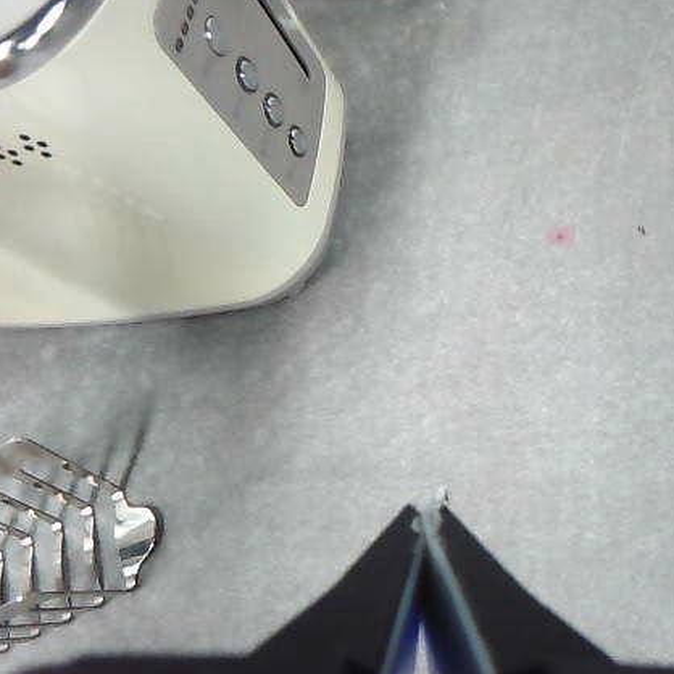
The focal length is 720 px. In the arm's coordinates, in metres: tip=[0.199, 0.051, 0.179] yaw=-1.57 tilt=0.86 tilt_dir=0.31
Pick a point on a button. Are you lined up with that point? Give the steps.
Button: pixel (273, 105)
Where the gripper would land if lowered straight down: (580, 625)
Error right in the picture ~ -0.102 m
Error up in the picture ~ 0.207 m
Picture right, in the arm's axes = (cos(yaw), sin(yaw)) = (cos(-1.57), sin(-1.57)) = (0.001, -1.000)
Picture up, in the arm's axes = (-sin(yaw), cos(yaw)) = (1.000, 0.001)
Move = error right * picture right + error up * picture up = -0.102 * (0.001, -1.000) + 0.207 * (1.000, 0.001) = (0.207, 0.102) m
New position = tip + move = (0.199, 0.051) + (0.207, 0.102) = (0.406, 0.153) m
Length of the move = sqrt(0.207**2 + 0.102**2) = 0.231 m
Lined up (within 0.02 m)? 0.231 >= 0.02, so no
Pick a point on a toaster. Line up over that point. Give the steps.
Toaster: pixel (129, 153)
Where the gripper would land if lowered straight down: (580, 625)
Error right in the picture ~ -0.130 m
Error up in the picture ~ 0.152 m
Picture right, in the arm's axes = (cos(yaw), sin(yaw)) = (cos(-1.57), sin(-1.57)) = (0.001, -1.000)
Picture up, in the arm's axes = (-sin(yaw), cos(yaw)) = (1.000, 0.001)
Move = error right * picture right + error up * picture up = -0.130 * (0.001, -1.000) + 0.152 * (1.000, 0.001) = (0.152, 0.130) m
New position = tip + move = (0.199, 0.051) + (0.152, 0.130) = (0.351, 0.181) m
Length of the move = sqrt(0.152**2 + 0.130**2) = 0.200 m
Lined up to begin with (within 0.02 m)? 0.200 >= 0.02, so no
